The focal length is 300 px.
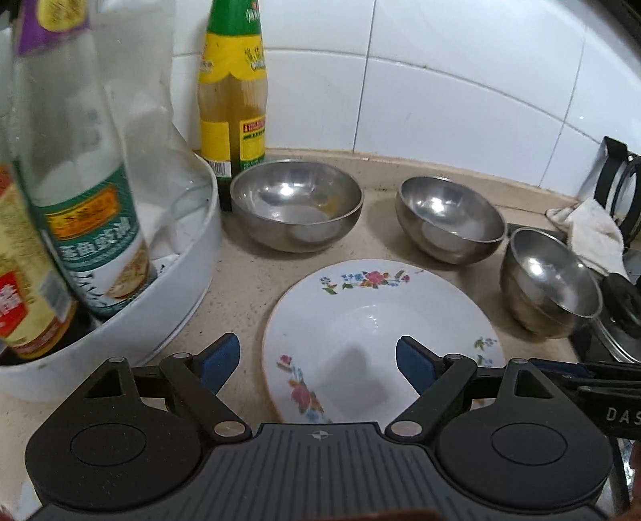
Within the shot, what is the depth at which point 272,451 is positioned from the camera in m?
0.052

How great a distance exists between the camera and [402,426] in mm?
60

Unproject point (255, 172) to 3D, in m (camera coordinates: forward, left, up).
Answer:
(0.273, 0.062, 0.094)

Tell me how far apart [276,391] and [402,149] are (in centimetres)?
32.4

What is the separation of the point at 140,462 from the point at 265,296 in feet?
0.634

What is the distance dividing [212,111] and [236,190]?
0.079 m

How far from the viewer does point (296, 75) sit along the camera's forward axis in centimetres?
28.4

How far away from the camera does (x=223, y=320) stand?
0.701 ft

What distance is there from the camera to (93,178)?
11.3 centimetres

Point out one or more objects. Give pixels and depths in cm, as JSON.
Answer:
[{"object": "floral plate", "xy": [360, 313], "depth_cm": 22.1}]

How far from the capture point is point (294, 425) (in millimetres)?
61

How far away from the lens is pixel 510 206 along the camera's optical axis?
40.2 centimetres

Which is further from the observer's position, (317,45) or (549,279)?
(317,45)

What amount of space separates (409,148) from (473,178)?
106 mm

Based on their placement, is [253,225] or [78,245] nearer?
[78,245]

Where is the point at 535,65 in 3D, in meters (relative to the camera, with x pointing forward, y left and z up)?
(0.252, -0.291, 0.278)

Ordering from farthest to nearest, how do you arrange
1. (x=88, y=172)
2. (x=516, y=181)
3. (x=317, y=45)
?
(x=516, y=181)
(x=317, y=45)
(x=88, y=172)

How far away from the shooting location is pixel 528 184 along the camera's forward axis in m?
0.389
